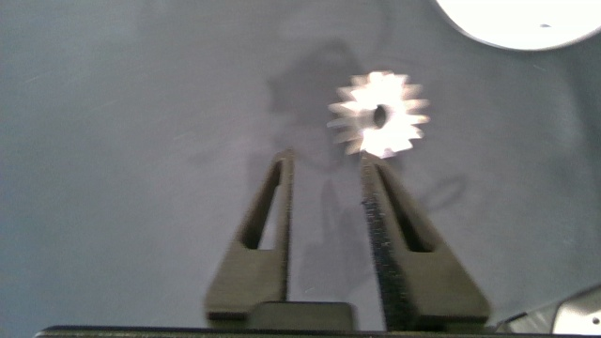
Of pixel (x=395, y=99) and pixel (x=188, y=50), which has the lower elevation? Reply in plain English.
It's pixel (x=188, y=50).

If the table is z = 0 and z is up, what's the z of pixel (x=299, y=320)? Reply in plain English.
Its height is 0.157 m.

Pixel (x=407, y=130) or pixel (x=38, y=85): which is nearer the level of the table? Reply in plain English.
It's pixel (x=38, y=85).

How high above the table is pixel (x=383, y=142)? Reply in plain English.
It's 0.033 m up.

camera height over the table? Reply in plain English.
The camera is at 0.208 m.

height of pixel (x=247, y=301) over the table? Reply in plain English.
Its height is 0.153 m.

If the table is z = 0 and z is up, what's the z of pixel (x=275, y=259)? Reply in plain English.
Its height is 0.143 m.

